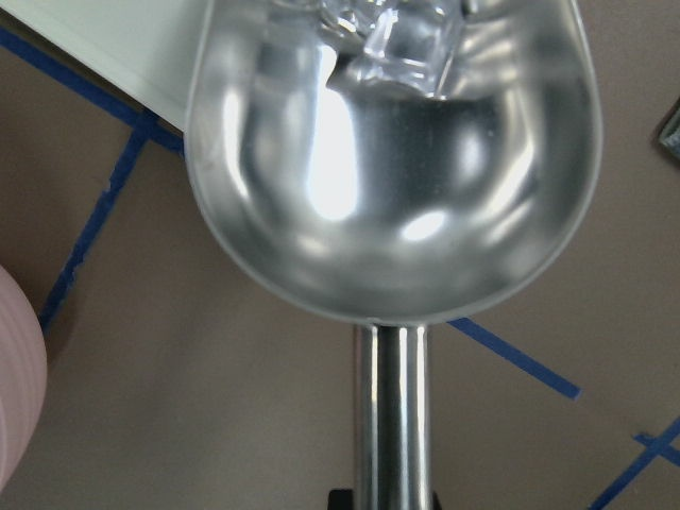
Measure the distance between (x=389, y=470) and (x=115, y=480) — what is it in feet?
1.010

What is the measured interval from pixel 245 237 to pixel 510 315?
205 millimetres

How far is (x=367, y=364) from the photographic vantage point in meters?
0.151

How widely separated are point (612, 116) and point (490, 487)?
259 millimetres

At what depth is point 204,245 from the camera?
0.306 m

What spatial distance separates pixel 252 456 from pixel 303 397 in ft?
0.199

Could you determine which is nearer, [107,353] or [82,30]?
[82,30]

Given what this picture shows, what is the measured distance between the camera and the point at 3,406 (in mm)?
230

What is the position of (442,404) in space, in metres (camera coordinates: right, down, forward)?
(0.068, 0.102, 0.332)

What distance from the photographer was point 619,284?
12.05 inches

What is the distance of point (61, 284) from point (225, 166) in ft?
0.651

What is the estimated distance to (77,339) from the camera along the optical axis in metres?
0.326

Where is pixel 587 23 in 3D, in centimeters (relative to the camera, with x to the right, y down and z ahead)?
(13.3, -12.4, 26.4)

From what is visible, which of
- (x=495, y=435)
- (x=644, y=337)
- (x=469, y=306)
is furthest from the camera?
(x=495, y=435)

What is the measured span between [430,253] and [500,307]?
0.155 m

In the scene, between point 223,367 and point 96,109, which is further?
point 223,367

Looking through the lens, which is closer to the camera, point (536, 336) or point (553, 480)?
point (536, 336)

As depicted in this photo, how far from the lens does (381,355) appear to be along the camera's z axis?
0.483ft

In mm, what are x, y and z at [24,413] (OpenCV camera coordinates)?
(-161, 82, 249)

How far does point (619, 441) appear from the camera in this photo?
0.337 meters

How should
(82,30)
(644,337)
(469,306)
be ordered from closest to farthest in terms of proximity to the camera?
1. (469,306)
2. (82,30)
3. (644,337)

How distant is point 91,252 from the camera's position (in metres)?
0.309

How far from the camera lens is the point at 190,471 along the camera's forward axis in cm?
35.3
